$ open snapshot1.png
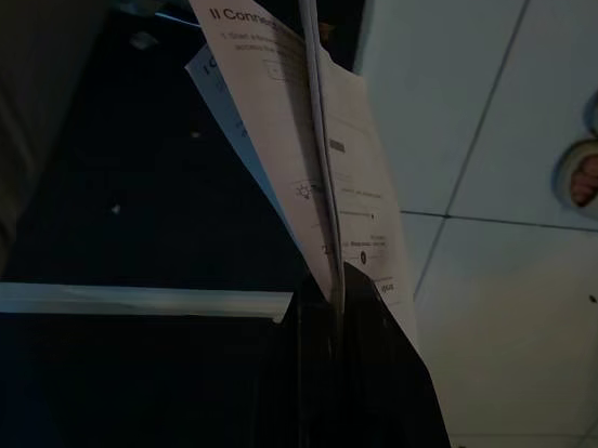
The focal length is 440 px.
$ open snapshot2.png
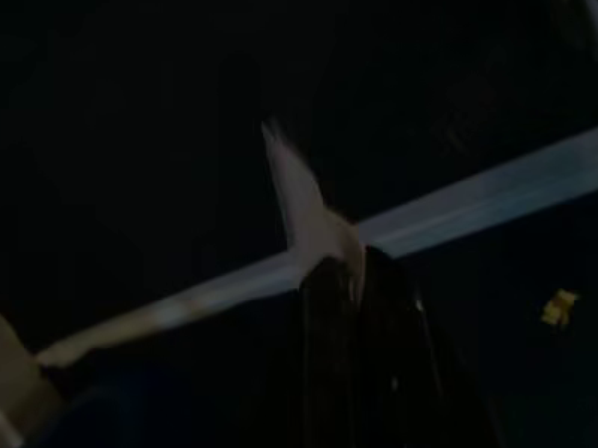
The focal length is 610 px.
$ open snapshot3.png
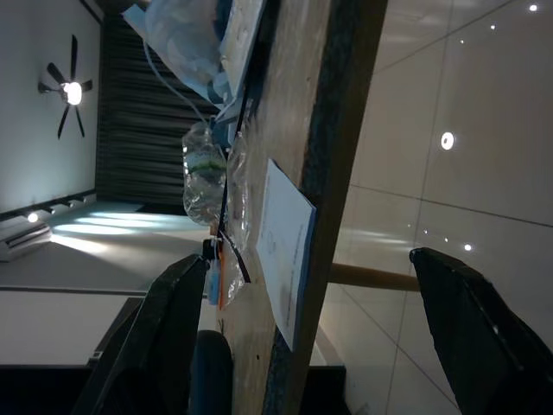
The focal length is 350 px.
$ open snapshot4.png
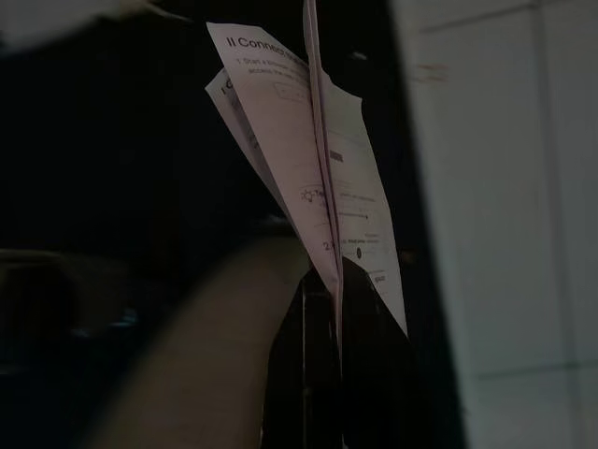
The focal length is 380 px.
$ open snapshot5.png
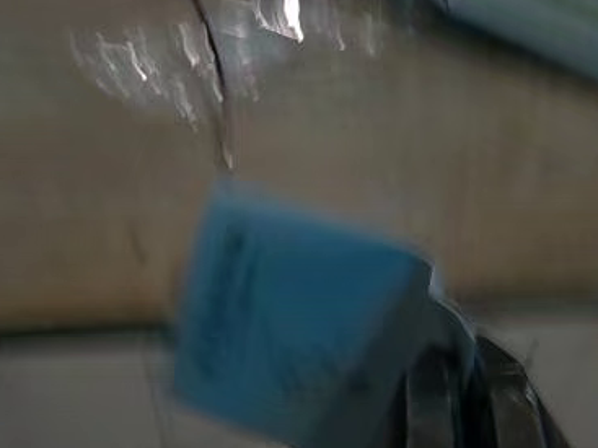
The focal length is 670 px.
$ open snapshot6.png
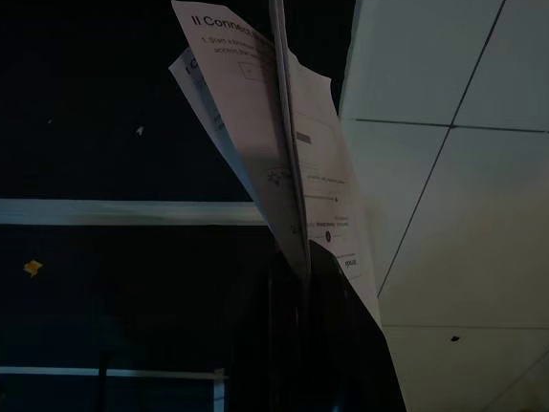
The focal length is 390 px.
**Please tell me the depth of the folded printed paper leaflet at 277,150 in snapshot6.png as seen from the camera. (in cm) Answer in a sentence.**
It's roughly 9.4 cm from the lens.

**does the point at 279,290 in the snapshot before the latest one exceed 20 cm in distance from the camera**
No

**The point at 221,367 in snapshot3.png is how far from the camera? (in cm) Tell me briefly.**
32.8 cm from the camera.

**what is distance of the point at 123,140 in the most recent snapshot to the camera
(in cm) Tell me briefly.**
Close to 53.1 cm.

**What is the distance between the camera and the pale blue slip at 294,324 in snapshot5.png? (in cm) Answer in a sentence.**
The camera is 12.6 cm from the pale blue slip at 294,324 in snapshot5.png.

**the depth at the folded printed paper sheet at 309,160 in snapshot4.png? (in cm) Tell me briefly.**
10.9 cm, roughly.

